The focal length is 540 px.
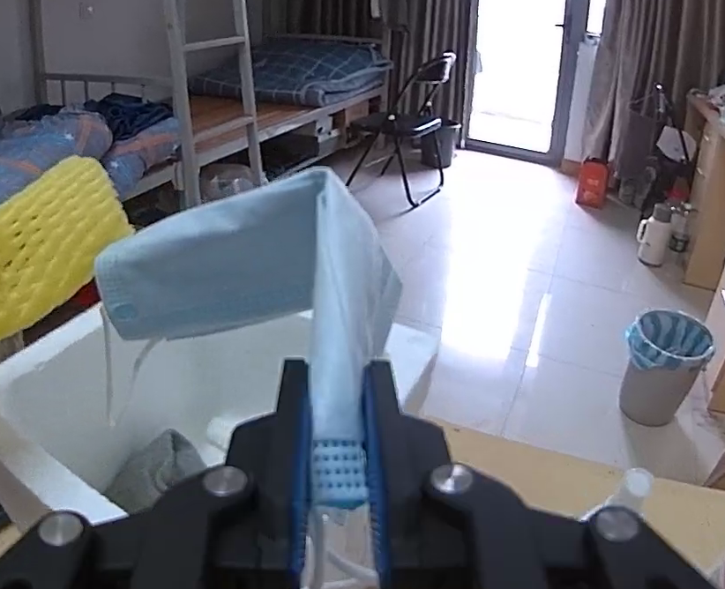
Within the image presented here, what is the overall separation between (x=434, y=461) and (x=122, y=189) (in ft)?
5.39

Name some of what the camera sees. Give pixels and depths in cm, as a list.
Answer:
- grey cloth (157,465): 29.3 cm

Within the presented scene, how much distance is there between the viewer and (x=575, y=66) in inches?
119.50

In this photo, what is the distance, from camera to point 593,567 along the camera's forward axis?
6.5 centimetres

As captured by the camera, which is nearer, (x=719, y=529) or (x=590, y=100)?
(x=719, y=529)

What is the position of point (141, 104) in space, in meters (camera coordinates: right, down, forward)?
(-0.774, -0.655, 1.699)

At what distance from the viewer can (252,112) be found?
182.8 centimetres

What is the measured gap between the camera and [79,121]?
4.425 ft

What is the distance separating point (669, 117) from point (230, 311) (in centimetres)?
289.8

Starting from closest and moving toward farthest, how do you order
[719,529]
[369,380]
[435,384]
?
[369,380]
[719,529]
[435,384]

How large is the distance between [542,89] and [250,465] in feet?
11.87

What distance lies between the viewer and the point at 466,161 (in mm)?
3327

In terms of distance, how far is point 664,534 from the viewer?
322mm

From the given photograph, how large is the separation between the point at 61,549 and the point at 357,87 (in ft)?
10.45

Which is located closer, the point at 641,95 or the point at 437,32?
the point at 641,95

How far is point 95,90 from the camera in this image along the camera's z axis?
1.99 metres

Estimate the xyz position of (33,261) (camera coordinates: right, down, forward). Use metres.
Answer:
(-0.111, -0.009, 0.159)

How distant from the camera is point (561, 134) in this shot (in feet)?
10.72
